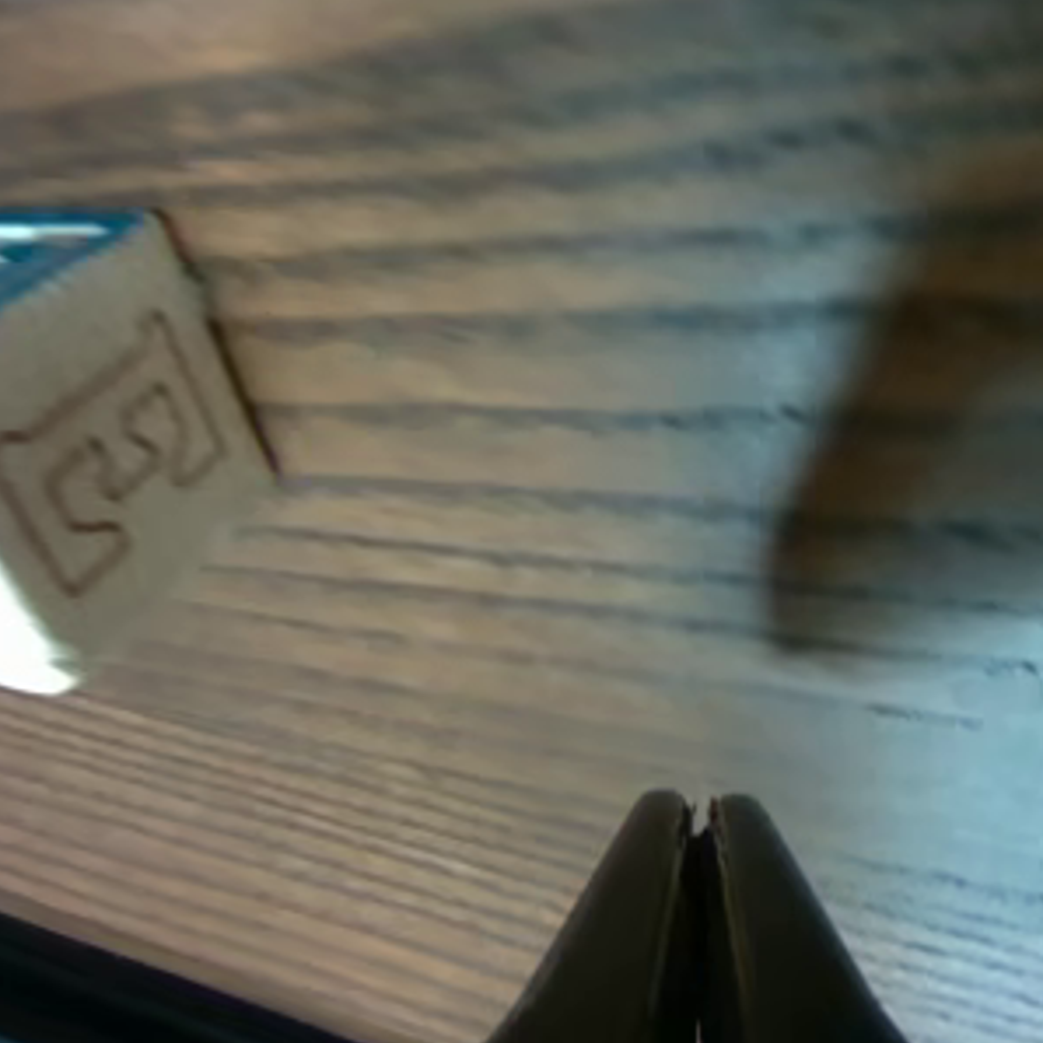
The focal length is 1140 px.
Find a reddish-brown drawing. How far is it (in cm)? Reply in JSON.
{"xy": [124, 432], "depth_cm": 10.0}
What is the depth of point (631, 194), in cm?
8.3
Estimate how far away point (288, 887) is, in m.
0.18
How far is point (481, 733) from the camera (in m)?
0.13
